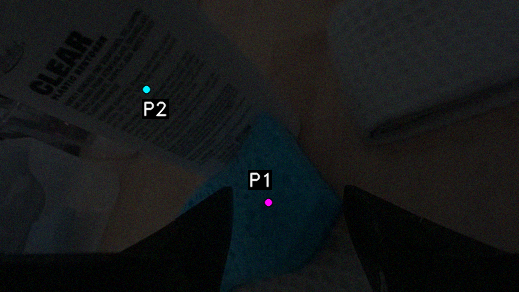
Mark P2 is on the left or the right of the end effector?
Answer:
left
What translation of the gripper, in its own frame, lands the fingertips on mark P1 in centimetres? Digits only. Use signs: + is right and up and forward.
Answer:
[-0.7, -1.2, +1.3]
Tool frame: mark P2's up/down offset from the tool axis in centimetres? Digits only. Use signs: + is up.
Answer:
+4.3
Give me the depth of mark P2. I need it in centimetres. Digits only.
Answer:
9.9
